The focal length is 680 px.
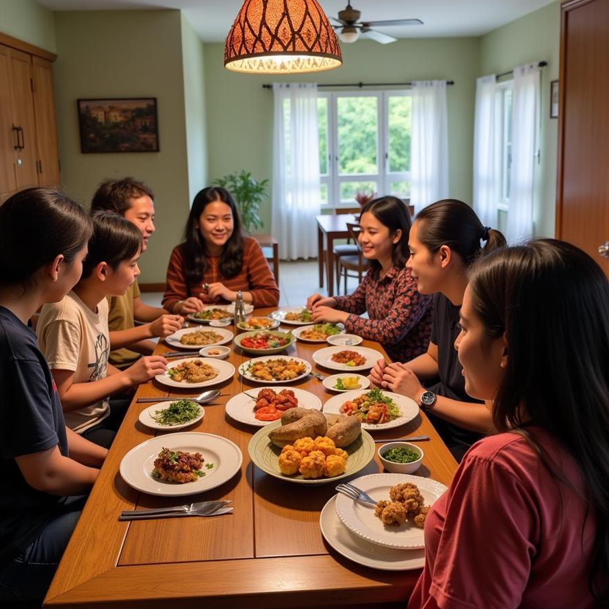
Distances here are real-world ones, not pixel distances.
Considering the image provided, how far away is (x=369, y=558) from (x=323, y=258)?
6649 mm

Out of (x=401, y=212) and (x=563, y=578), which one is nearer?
(x=563, y=578)

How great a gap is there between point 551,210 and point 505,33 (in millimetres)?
2416

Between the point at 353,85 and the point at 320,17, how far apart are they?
284 inches

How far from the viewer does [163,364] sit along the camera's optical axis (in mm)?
2106

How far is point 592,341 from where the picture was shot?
907mm

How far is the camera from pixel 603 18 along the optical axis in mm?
3614

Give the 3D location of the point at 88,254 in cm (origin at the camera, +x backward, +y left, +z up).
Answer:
(-216, 68, 16)

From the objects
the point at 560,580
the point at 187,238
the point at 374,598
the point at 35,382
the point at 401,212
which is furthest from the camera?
the point at 187,238

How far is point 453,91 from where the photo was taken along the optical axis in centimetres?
912

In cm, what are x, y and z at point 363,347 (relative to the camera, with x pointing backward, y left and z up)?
(-244, -21, -16)

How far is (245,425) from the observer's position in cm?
176

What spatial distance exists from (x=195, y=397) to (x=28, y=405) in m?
0.64

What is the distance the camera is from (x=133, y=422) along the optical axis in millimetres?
1803

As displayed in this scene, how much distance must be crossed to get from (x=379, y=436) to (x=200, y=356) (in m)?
0.95

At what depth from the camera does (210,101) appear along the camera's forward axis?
29.2ft

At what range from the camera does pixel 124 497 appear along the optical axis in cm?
138

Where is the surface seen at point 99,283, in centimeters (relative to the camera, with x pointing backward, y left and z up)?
(-216, 65, 7)

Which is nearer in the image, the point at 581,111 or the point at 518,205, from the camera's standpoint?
the point at 581,111

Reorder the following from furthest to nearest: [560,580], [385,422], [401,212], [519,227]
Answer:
1. [519,227]
2. [401,212]
3. [385,422]
4. [560,580]

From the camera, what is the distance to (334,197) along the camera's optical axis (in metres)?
9.49

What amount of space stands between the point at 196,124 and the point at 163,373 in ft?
19.7

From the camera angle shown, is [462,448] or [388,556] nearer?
[388,556]
